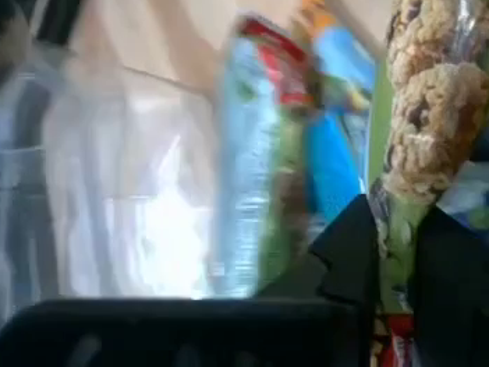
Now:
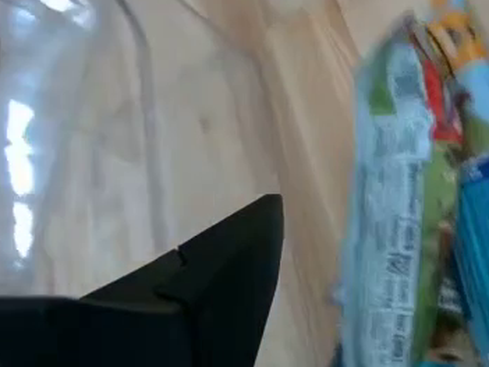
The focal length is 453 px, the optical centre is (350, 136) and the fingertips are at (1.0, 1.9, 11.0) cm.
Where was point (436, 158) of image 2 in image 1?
[283, 119]
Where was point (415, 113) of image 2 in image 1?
[263, 89]
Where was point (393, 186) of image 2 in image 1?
[252, 151]
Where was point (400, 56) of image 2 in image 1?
[242, 47]
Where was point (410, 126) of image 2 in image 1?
[262, 101]
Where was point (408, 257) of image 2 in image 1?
[260, 203]
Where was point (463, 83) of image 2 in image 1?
[316, 48]
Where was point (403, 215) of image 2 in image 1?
[256, 172]
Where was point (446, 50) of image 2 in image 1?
[303, 31]
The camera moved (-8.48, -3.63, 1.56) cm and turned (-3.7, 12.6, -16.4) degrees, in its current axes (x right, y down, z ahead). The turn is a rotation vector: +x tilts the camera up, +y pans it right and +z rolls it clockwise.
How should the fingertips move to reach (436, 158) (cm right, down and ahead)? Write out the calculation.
In image 1: (283, 119)
Lens distortion: small
Without the rotation = (283, 119) rotated by (3.7, -12.6, 16.4) degrees = (189, 54)
Shift in x = 189 - 436 = -247 px
Pixels from centre = 189 - 350 = -161 px
Depth = (focal length * move right - pixels from centre * move ahead) / shift = (453 * (-8.48) - (-161) * 1.56) / (-247) = (-3841.44 - (-251.16)) / (-247) = -3590.28 / (-247) = 14.5 cm
Right of the camera = (x - centre x) * depth / focal length = (436 - 350) * 14.5 / 453 = 2.8 cm
Down from the camera = (y - centre y) * depth / focal length = (158 - 136) * 14.5 / 453 = 0.7 cm
Offset = (right, down, depth) - fingertips = (2.8, 0.7, 14.5) - (1.0, 1.9, 11.0) = (1.8, -1.2, 3.5) cm
Between the fingers? no
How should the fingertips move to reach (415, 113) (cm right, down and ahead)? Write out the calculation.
In image 1: (263, 89)
Lens distortion: small
Without the rotation = (263, 89) rotated by (3.7, -12.6, 16.4) degrees = (176, 16)
Shift in x = 176 - 415 = -239 px
Pixels from centre = 176 - 350 = -174 px
Depth = (focal length * move right - pixels from centre * move ahead) / shift = (453 * (-8.48) - (-174) * 1.56) / (-239) = (-3841.44 - (-271.44)) / (-239) = -3570 / (-239) = 14.9 cm
Right of the camera = (x - centre x) * depth / focal length = (415 - 350) * 14.9 / 453 = 2.1 cm
Down from the camera = (y - centre y) * depth / focal length = (113 - 136) * 14.9 / 453 = -0.8 cm
Offset = (right, down, depth) - fingertips = (2.1, -0.8, 14.9) - (1.0, 1.9, 11.0) = (1.1, -2.7, 3.9) cm
Between the fingers? no
